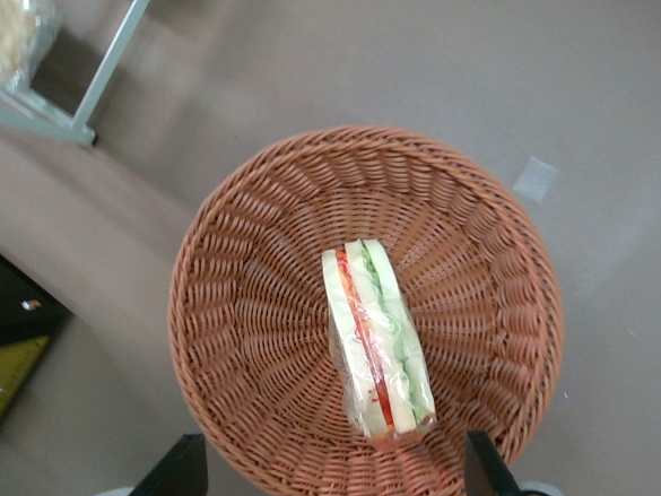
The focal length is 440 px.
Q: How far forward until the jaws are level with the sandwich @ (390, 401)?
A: 8.6 cm.
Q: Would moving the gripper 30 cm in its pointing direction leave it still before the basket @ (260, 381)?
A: No.
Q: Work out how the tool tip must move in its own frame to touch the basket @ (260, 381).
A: 7.8 cm to the left, then 7.4 cm down, then 21.1 cm forward.
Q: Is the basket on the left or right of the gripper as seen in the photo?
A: Left.
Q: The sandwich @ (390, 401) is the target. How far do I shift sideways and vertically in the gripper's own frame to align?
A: 2.7 cm to the right, then 3.4 cm down.
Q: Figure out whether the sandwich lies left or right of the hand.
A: Right.
